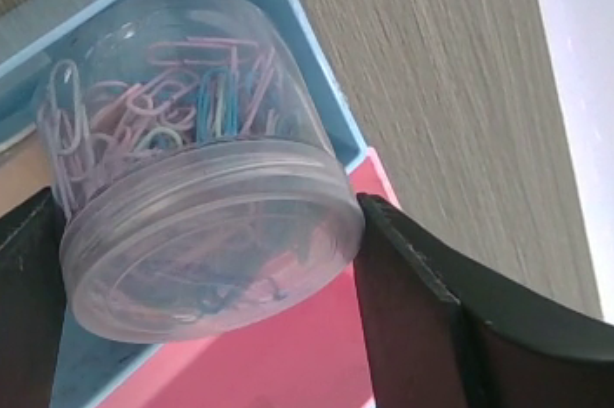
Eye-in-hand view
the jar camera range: 11 centimeters
